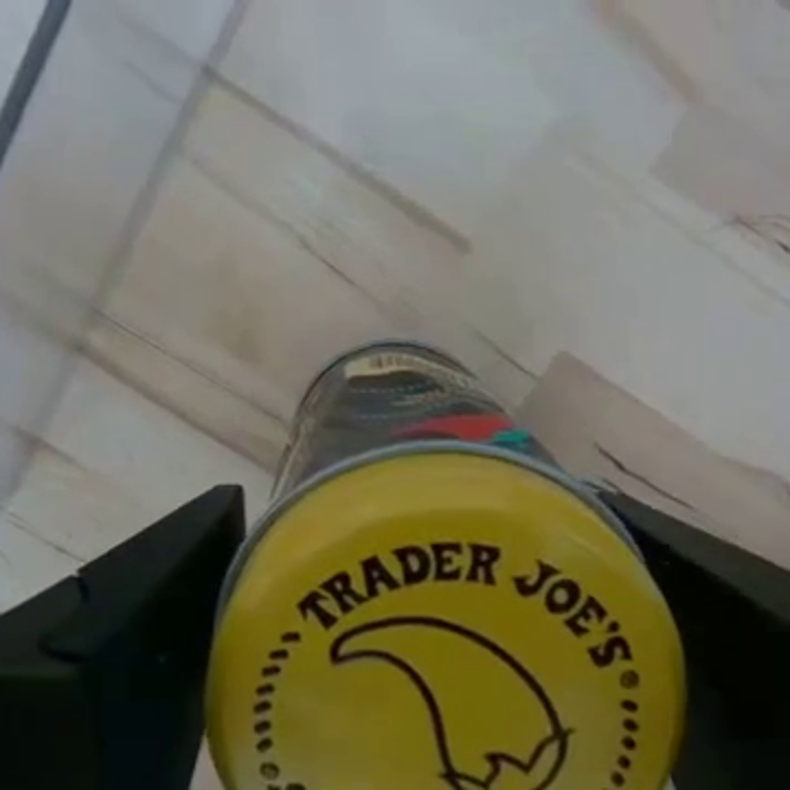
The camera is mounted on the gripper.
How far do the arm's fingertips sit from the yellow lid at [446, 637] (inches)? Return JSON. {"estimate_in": 1.6}
